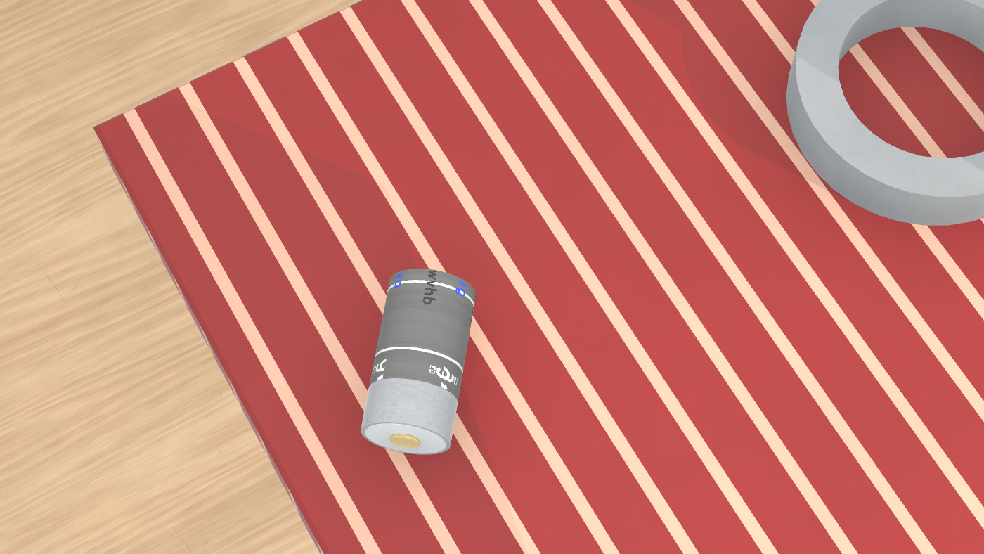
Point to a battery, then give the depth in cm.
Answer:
(419, 362), 60.9 cm

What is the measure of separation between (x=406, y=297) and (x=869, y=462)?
0.181 m

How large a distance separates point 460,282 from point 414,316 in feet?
0.075

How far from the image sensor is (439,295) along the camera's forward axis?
2.037 ft

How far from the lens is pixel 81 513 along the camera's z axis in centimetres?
135.1

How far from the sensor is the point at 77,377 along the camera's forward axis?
1400 millimetres

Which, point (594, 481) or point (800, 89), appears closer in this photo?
point (594, 481)

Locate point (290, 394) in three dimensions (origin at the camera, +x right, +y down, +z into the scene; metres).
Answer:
(-0.076, 0.044, 0.640)

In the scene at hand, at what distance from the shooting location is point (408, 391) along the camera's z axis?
60.4 centimetres

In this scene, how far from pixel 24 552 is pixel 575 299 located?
818 millimetres

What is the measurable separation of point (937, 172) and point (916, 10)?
83mm

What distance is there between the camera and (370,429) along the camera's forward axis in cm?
61.0

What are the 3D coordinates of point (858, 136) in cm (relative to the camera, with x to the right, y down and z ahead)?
(14.2, -5.5, 65.8)

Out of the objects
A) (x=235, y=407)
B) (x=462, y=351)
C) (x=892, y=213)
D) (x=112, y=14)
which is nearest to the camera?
(x=462, y=351)

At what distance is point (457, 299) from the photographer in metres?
0.624

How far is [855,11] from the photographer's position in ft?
2.237

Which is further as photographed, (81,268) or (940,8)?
(81,268)

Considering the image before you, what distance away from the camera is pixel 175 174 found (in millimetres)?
680
